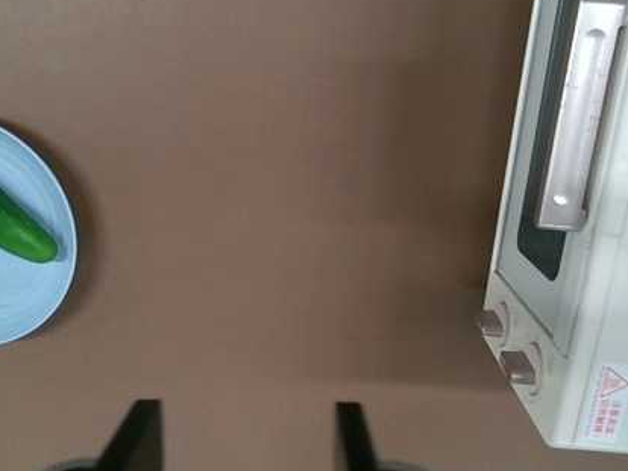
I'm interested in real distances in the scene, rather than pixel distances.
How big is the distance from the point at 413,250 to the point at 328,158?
119 mm

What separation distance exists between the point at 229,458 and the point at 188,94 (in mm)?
377

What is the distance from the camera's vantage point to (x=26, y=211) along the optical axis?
20.70 inches

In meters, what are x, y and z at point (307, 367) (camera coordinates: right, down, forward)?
(-0.007, 0.132, 0.589)

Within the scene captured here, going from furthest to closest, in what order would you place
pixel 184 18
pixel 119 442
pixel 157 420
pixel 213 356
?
pixel 213 356, pixel 184 18, pixel 157 420, pixel 119 442

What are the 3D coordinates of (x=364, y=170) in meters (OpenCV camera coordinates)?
(0.046, -0.060, 0.533)

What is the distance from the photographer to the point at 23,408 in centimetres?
59.8

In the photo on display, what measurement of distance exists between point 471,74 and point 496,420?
34.8 centimetres

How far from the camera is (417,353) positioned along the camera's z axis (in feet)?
1.92

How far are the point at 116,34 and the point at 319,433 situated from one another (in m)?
0.44

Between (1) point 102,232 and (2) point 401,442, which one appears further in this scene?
(2) point 401,442

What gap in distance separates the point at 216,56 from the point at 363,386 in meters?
0.35

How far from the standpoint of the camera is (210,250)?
0.55 metres

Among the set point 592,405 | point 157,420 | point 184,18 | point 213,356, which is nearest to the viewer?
point 157,420

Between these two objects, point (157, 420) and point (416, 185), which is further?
point (416, 185)

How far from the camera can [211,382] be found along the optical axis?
593mm

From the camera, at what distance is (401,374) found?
23.35 inches

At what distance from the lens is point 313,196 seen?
21.25 inches

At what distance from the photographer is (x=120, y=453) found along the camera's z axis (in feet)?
0.39

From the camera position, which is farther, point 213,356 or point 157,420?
point 213,356

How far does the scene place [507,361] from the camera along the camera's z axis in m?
0.43

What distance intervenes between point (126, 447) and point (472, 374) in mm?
521

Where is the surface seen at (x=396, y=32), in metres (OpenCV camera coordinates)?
(0.071, -0.175, 0.500)
